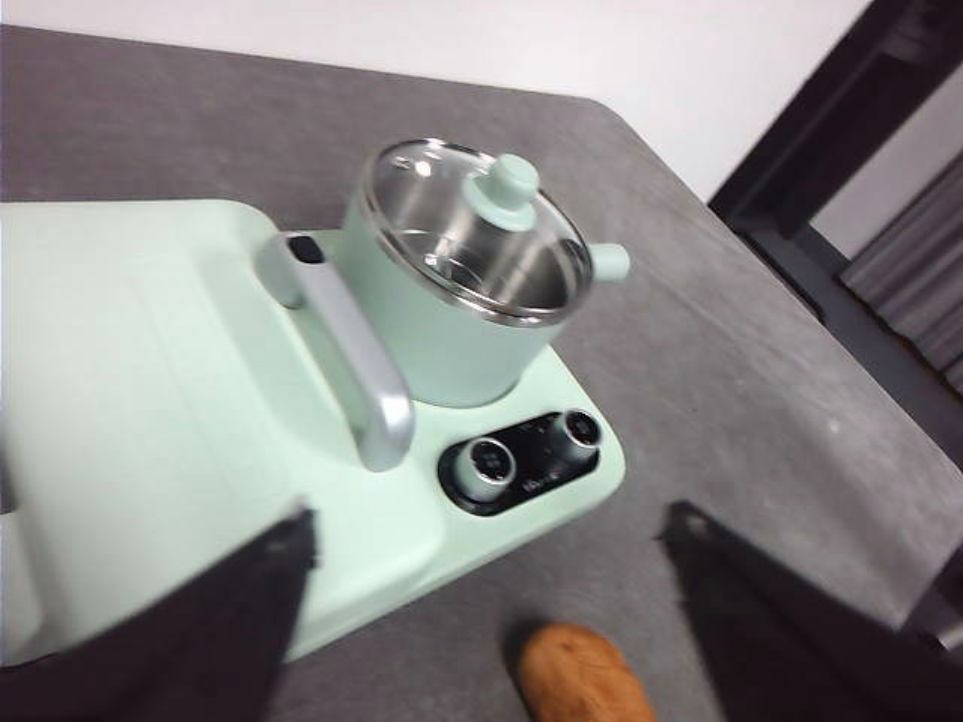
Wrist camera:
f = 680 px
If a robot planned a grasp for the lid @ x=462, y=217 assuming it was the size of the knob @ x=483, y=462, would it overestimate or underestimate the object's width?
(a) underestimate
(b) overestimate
a
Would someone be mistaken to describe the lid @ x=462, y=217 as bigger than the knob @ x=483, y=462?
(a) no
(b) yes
a
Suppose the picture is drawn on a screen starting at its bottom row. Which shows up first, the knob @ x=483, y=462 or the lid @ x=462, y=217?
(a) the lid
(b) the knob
b
